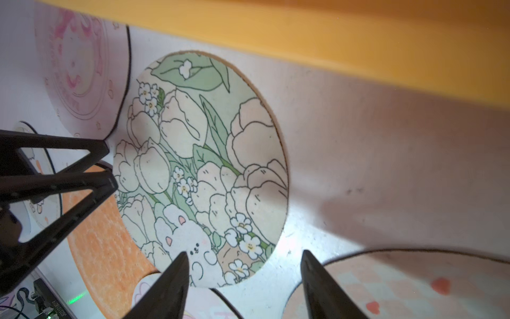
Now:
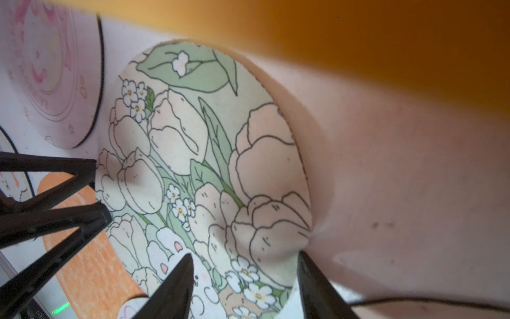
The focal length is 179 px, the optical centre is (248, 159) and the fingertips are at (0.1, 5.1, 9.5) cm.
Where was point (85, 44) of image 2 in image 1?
[115, 54]
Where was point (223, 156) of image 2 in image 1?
[221, 139]
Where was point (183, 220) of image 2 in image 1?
[186, 196]
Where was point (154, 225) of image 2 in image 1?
[162, 203]
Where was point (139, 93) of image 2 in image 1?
[152, 92]
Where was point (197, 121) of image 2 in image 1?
[198, 114]
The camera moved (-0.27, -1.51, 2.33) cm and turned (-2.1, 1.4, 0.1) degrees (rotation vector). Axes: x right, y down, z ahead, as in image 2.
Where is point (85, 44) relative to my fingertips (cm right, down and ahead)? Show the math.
In image 1: (115, 54)
Lens distortion: small
Without the rotation = (115, 54) rotated by (2.1, -1.4, -0.1) degrees = (105, 43)
Shift in x = 105 − 85 = 20 px
Pixels from centre = 105 − 248 = -143 px
Depth = (focal length × move right − pixels from centre × move ahead) / shift = (179 × (-0.27) − (-143) × 2.33) / 20 = (-48.33 − (-333.19)) / 20 = 284.86 / 20 = 14.2 cm
Right of the camera ≈ -13.0 cm
Down from the camera ≈ -8.6 cm
Offset = (right, down, depth) − fingertips = (-13.0, -8.6, 14.2) − (0.1, 5.1, 9.5) = (-13.1, -13.7, 4.7) cm
Would the fingertips close on that exact spot? no
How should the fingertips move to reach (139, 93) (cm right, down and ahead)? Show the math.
In image 1: (152, 92)
Lens distortion: small
Without the rotation = (152, 92) rotated by (2.1, -1.4, -0.1) degrees = (145, 84)
Shift in y = 84 − 93 = -9 px, too small to triangulate
Depth ≈ 11.9 cm
Right of the camera ≈ -7.3 cm
Down from the camera ≈ -4.1 cm
Offset = (right, down, depth) − fingertips = (-7.3, -4.1, 11.9) − (0.1, 5.1, 9.5) = (-7.4, -9.2, 2.4) cm
Would the fingertips close on that exact spot? no
